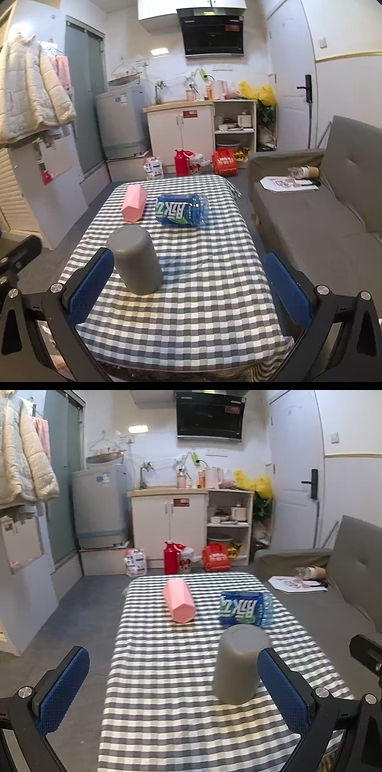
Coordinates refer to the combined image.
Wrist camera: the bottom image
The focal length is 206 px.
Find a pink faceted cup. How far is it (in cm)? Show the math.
Position in the image: (179, 604)
Opposite edges: (166, 605), (192, 596)
Size in pixels = √((192 − 166)² + (605 − 596)²) = 28 px
Physical size ≈ 5.7 cm
Distance from the camera = focal length × physical size / size in pixels = 206 × 5.7 / 28 = 41.9 cm
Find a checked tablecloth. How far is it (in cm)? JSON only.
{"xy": [174, 745], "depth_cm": 20.2}
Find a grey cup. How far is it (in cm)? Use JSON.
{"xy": [235, 664], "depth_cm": 22.1}
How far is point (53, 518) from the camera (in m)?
1.444
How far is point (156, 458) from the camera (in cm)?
194.5
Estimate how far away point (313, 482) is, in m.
1.170
